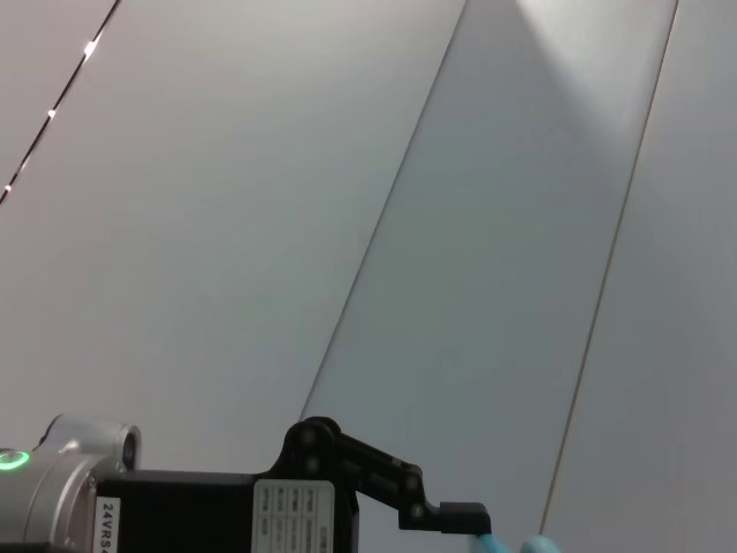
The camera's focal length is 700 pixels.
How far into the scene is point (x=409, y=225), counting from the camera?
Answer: I'd estimate 86.1 cm.
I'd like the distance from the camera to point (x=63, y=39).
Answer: It's about 71.5 cm away.
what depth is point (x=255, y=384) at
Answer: 82.8 cm or so.
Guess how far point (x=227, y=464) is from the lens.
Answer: 80.6 cm from the camera.
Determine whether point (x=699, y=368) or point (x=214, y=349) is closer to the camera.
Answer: I'd say point (x=699, y=368).
